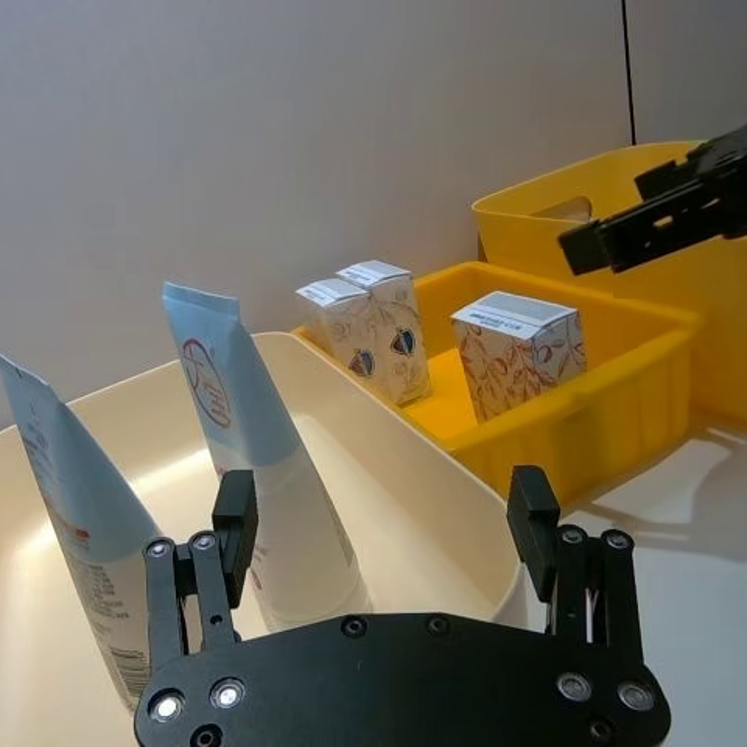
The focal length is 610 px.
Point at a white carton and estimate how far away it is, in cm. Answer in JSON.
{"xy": [522, 349], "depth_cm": 30.1}
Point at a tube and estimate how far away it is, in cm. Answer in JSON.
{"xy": [103, 525], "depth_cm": 19.7}
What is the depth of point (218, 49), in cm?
41.5
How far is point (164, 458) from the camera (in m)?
0.475
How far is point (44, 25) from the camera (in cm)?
37.3
